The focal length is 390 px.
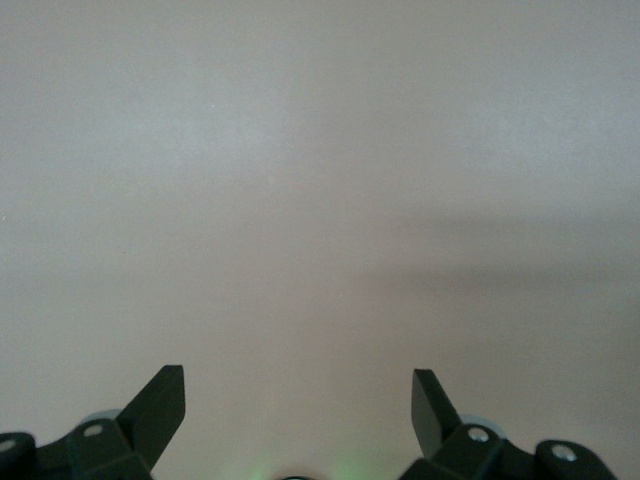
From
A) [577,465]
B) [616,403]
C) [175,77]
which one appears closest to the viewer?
[577,465]

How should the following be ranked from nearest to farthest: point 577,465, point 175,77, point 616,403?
point 577,465, point 175,77, point 616,403

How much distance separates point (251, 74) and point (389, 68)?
0.201 meters

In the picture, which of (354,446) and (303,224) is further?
(354,446)

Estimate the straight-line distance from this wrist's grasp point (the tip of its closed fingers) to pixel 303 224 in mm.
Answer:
449

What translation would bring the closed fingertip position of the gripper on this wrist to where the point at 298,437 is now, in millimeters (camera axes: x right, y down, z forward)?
(-32, 273, 505)

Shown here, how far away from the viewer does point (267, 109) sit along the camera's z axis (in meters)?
0.574

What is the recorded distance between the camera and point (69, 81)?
1.888 ft

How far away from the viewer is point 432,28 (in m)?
0.548

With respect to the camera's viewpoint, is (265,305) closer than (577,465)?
No

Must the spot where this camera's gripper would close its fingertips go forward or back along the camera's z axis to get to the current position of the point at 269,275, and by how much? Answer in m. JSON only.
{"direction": "forward", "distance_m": 0.455}

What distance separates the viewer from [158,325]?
64.1cm

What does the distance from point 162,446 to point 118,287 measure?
57.6 cm

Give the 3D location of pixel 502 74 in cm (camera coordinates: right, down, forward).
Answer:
(25.9, -24.5, 55.6)

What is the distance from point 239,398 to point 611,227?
657 millimetres

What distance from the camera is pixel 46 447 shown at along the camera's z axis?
10.4cm

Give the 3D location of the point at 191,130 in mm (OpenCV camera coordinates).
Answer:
(-199, -172, 583)

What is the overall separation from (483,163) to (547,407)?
423 mm

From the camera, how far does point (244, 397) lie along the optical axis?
65.9cm

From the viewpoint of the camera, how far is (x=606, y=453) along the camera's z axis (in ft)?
2.142

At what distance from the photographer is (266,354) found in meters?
0.643

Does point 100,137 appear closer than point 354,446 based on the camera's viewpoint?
Yes

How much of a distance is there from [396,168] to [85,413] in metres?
0.674

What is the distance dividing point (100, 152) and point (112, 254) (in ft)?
0.527

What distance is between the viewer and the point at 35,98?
0.581 metres

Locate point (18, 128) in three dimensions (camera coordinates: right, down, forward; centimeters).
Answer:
(-46.8, -17.8, 59.0)

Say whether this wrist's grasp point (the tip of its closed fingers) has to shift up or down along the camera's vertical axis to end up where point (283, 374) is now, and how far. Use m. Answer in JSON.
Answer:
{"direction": "down", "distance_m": 0.156}
